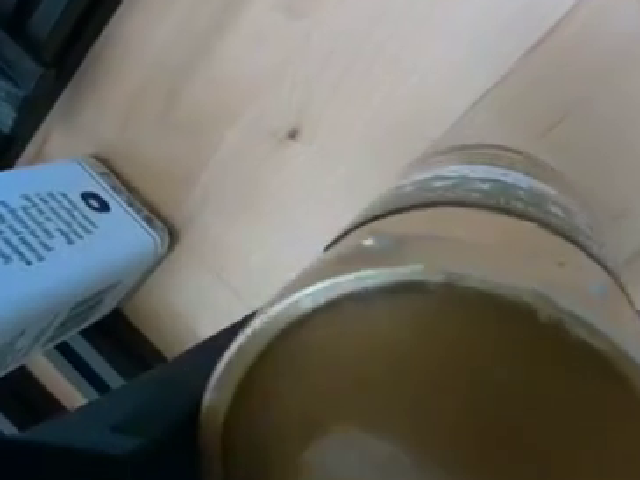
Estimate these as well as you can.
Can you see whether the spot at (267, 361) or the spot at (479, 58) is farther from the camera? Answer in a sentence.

The spot at (479, 58) is deeper.

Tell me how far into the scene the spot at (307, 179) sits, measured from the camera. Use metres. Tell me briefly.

Roughly 0.18m from the viewpoint.

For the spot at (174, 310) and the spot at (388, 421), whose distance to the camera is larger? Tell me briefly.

Looks like the spot at (174, 310).

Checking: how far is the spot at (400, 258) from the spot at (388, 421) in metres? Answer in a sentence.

The distance is about 0.02m.

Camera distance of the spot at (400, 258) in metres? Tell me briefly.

0.06m.

